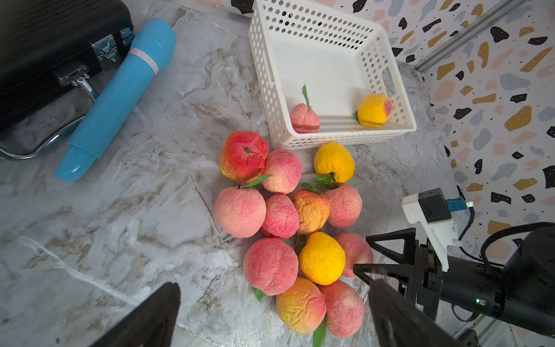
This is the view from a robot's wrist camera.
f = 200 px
Operator: Roughly how long would you say the blue cylinder at (153, 45) is? Roughly is fine.
Robot: Around 23cm, longest side.
Operator: Between the white basket at (316, 47) and the peach at (301, 302), which is at greater depth?
Robot: The white basket is the more distant one.
